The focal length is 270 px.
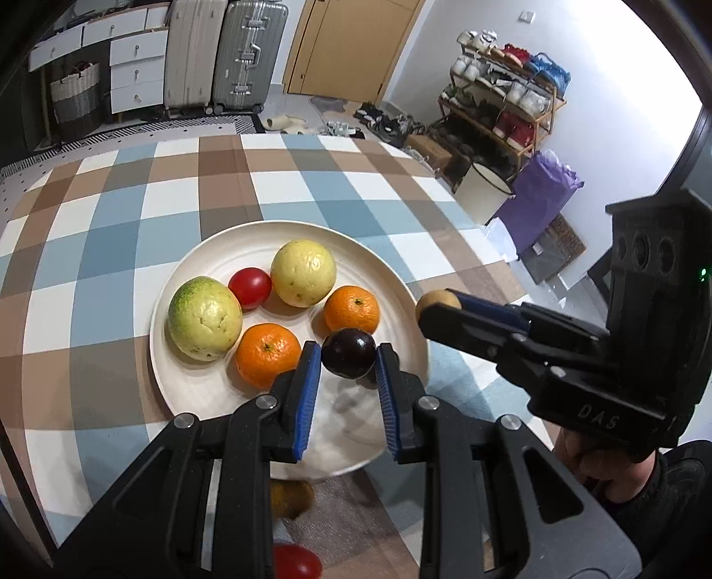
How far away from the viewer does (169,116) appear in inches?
45.12

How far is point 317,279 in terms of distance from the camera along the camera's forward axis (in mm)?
183

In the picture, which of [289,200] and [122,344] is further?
[289,200]

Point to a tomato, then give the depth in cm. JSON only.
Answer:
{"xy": [248, 288], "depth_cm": 18.0}

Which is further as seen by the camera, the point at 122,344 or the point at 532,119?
the point at 532,119

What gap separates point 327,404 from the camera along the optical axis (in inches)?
6.78

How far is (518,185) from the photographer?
3.681 ft

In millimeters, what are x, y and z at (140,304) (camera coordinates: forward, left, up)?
(168, 161, -20)

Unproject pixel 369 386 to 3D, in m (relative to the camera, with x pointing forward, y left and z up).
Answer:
(0.189, -0.016, -0.078)

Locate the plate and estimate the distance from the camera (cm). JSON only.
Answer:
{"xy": [212, 395], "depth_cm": 14.9}

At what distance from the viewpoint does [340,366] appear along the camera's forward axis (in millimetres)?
120

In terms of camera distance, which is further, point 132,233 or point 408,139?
point 408,139

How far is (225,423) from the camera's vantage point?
71mm

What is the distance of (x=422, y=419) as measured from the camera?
0.240 ft

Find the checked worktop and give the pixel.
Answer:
[112,232]

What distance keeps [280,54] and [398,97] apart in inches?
44.43

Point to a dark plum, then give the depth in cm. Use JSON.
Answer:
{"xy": [349, 352], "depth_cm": 11.9}

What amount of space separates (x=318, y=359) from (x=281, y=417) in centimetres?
4.0

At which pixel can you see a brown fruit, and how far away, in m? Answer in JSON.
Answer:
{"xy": [292, 495], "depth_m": 0.110}

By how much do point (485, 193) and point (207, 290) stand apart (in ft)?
4.138

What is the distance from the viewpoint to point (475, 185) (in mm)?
1125

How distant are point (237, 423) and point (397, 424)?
0.154ft
